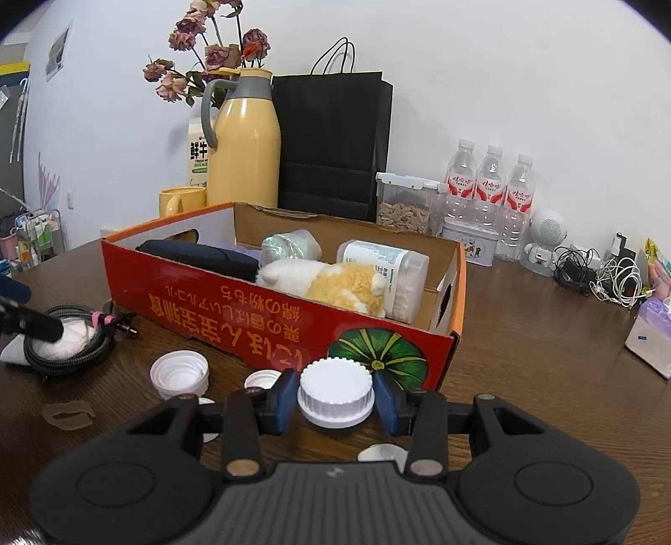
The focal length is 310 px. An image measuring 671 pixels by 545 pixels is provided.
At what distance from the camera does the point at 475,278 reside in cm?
44.8

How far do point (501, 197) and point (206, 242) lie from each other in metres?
0.53

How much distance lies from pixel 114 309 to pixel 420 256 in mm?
312

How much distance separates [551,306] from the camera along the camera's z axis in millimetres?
388

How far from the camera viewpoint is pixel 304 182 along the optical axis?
59.5cm

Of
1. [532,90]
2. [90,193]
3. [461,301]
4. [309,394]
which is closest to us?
[309,394]

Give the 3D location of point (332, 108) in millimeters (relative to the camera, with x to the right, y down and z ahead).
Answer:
(-8, -373, 516)

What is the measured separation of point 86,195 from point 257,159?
3.989 feet

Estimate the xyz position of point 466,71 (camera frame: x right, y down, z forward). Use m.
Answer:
(0.270, -0.483, 0.477)

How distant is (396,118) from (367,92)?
0.418 ft

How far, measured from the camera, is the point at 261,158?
1.614ft

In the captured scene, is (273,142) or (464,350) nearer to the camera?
(464,350)

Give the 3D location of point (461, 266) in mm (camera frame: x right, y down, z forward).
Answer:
(107, -31, 252)

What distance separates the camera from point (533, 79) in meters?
0.43

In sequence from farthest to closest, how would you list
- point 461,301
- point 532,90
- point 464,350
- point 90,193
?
point 90,193, point 532,90, point 464,350, point 461,301

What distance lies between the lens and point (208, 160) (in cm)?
49.3

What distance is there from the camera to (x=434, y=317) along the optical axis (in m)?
0.29

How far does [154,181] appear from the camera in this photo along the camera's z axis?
874 millimetres

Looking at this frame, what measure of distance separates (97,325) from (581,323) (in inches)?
22.72

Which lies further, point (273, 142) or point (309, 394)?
point (273, 142)

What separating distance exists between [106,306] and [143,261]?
81 mm

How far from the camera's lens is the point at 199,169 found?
0.59 m

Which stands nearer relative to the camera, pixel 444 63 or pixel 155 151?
pixel 444 63
